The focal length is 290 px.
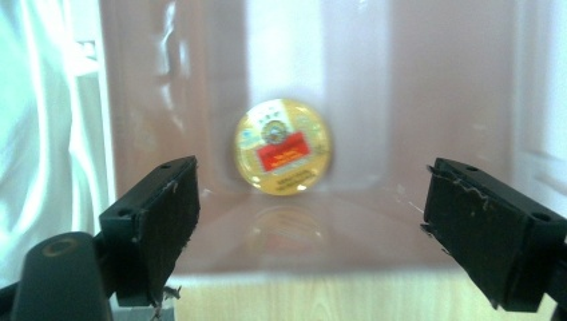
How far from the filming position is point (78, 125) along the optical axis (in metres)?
0.22

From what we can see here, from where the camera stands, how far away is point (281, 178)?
0.22 meters

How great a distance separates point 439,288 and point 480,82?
0.568 feet

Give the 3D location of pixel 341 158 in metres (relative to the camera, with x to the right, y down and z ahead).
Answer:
(0.047, -0.001, 0.233)

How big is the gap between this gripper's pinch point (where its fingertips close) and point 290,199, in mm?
125

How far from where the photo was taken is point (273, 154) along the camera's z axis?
21.8cm

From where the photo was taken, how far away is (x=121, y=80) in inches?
8.62

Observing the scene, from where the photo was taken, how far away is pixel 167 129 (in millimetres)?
229

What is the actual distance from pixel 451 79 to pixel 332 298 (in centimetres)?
20.4

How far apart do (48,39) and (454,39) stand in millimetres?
304

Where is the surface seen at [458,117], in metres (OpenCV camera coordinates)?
(0.138, -0.034, 0.228)

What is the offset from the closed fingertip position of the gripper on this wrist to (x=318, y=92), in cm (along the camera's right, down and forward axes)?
(1.9, -5.9, 11.4)

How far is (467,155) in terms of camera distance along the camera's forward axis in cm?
23.2

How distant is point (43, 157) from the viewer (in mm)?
212

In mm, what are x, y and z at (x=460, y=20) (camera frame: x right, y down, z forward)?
(135, -106, 219)

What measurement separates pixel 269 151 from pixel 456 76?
15.7 cm

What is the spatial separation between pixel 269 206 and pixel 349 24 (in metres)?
0.15

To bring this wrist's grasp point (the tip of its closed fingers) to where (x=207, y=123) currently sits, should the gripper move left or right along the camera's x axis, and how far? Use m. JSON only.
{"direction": "left", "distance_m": 0.068}

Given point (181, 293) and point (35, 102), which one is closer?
point (35, 102)

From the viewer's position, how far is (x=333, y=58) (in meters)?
0.22

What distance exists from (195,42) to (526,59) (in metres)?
0.25

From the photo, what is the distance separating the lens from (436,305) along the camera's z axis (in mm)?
249

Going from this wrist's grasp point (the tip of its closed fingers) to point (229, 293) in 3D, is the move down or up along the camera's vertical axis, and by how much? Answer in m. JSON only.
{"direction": "down", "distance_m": 0.108}
